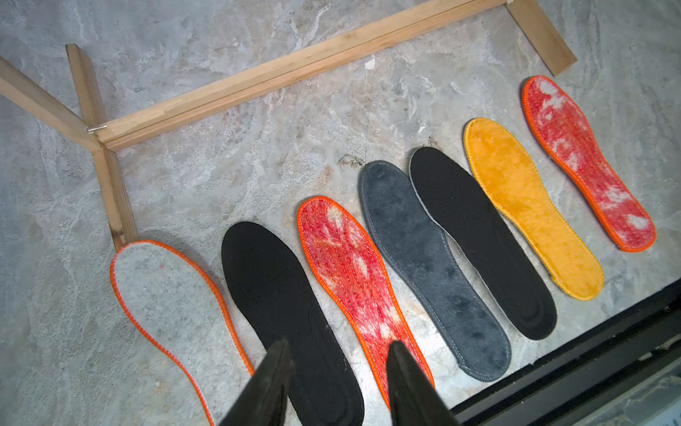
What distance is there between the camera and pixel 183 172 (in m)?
0.291

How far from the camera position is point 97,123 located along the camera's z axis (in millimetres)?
286

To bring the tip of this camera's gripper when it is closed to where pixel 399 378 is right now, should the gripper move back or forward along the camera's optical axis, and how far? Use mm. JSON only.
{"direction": "back", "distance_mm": 21}

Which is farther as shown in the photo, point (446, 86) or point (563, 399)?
point (446, 86)

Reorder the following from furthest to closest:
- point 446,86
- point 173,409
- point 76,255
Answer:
point 446,86, point 76,255, point 173,409

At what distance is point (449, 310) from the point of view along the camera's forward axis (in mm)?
264

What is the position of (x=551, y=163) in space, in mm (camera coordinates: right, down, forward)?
(284, -67, 313)

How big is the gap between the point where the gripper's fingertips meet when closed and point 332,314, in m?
0.176

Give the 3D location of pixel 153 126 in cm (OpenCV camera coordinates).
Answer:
(-22.1, -10.2, 28.9)

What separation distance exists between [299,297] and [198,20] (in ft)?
1.259

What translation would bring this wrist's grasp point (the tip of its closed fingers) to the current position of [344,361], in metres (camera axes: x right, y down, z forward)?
(0.008, 0.090, 0.153)

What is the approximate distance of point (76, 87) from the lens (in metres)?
0.297

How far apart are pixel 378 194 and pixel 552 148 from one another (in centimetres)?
23.8

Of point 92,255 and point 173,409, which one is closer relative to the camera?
point 173,409

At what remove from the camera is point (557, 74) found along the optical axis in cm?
33.5

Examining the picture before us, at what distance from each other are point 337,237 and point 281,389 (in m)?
0.196

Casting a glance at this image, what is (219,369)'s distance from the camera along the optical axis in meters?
0.243

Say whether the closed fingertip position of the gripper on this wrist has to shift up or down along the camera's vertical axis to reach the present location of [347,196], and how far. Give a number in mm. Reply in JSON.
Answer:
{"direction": "up", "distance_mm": 74}

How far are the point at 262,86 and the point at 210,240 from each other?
7.47 inches

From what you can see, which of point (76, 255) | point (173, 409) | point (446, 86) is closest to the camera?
point (173, 409)

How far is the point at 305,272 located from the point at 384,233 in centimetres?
10.0

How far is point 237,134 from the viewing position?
0.304 metres

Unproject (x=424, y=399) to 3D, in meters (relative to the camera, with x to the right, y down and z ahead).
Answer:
(0.024, 0.046, 0.065)

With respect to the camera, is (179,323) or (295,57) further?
(295,57)

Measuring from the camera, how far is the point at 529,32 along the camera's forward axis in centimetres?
34.7

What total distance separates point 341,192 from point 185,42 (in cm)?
29.5

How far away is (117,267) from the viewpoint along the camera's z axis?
0.807 ft
